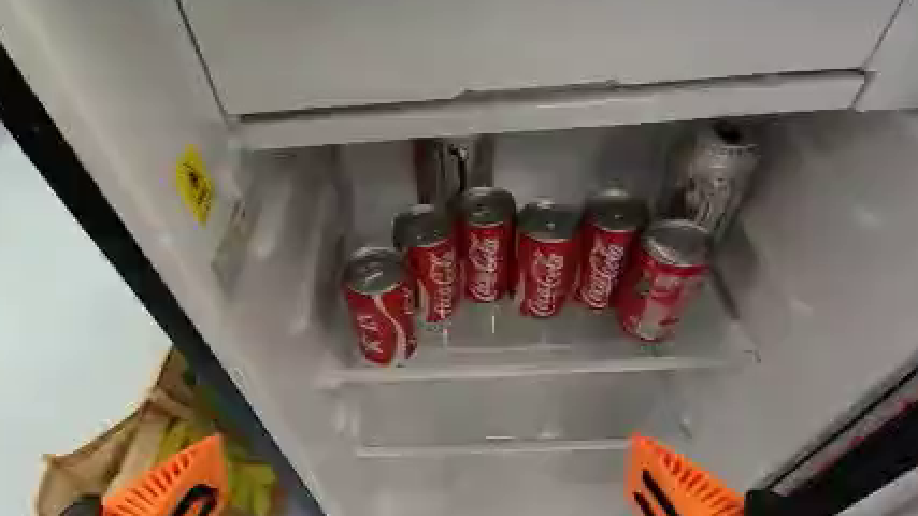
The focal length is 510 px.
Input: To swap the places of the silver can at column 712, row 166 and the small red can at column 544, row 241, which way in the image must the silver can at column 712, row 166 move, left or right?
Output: left
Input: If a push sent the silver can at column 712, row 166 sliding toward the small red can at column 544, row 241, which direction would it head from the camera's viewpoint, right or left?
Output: left
